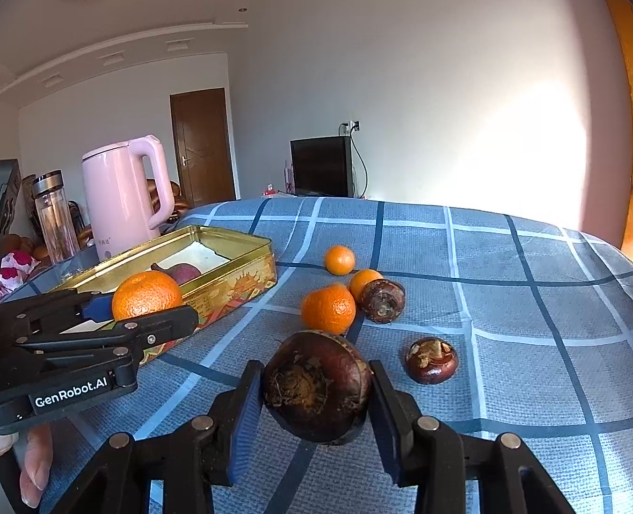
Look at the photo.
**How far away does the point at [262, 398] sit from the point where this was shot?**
about 10.1 cm

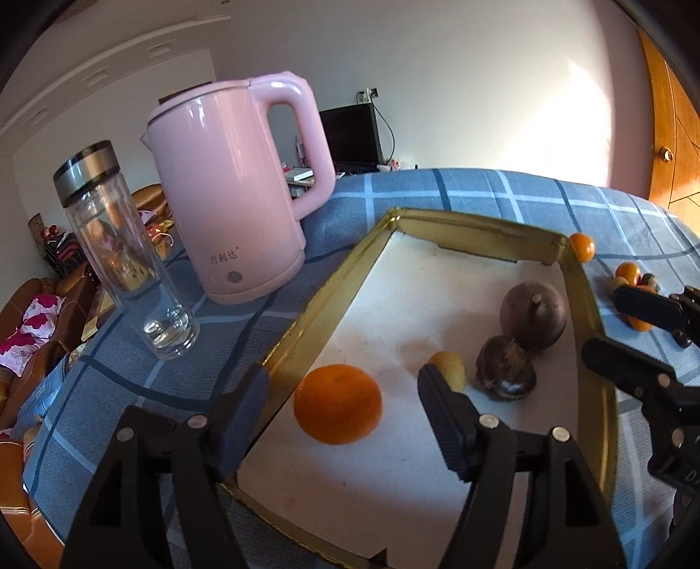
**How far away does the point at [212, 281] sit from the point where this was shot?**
about 26.5 cm

